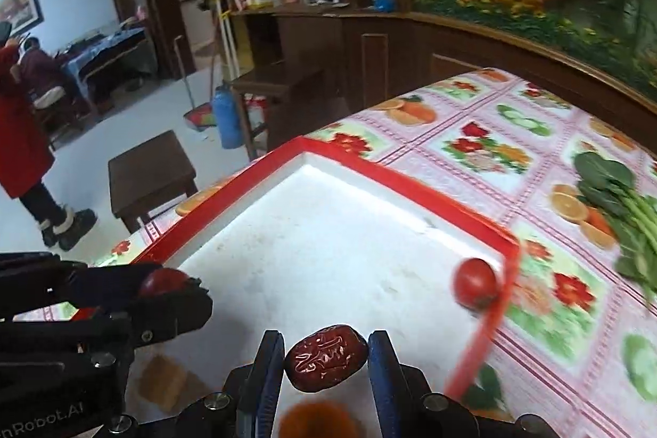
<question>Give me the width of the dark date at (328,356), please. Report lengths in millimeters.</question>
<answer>I'd put it at 20 mm.</answer>
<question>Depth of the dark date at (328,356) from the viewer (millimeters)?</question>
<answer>111 mm.</answer>
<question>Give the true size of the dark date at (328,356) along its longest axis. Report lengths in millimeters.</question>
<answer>30 mm, roughly.</answer>
